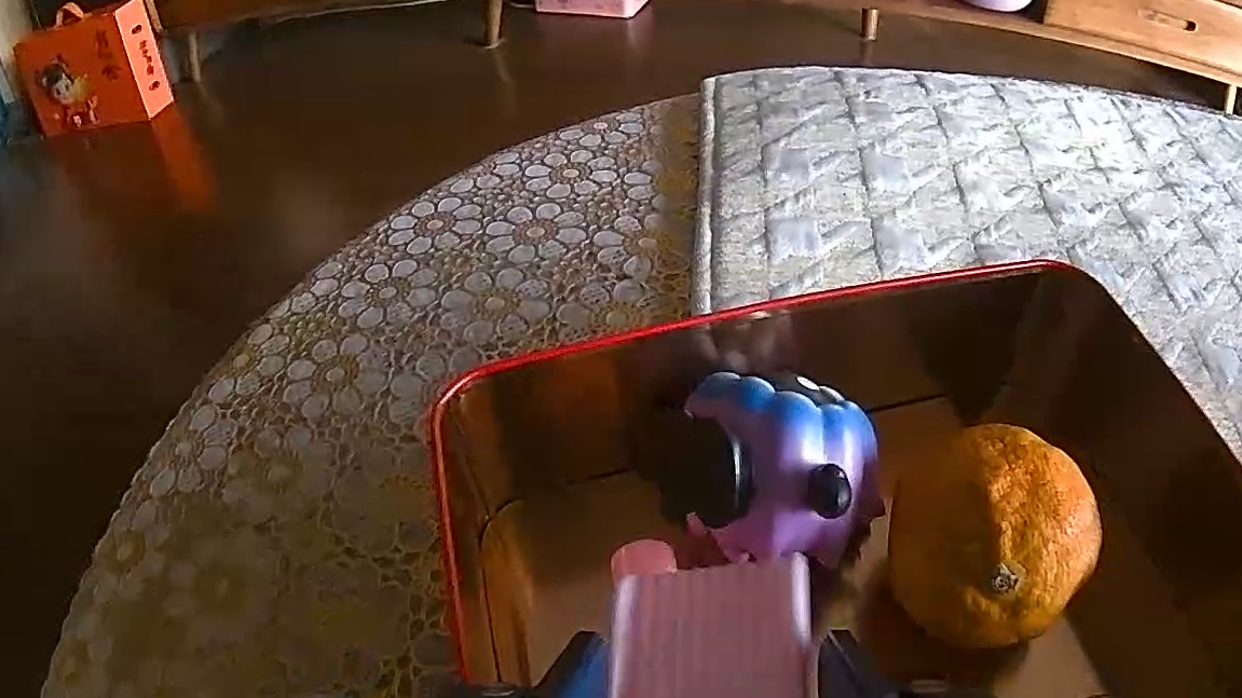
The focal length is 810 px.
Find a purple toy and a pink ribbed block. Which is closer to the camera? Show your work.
Purple toy: at (778, 466), depth ≈ 17.7 cm
Pink ribbed block: at (712, 646), depth ≈ 14.0 cm
Compare the depths: 14.0 < 17.7
Answer: pink ribbed block
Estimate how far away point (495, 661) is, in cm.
17.2
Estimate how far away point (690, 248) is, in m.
0.319
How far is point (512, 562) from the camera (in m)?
0.214
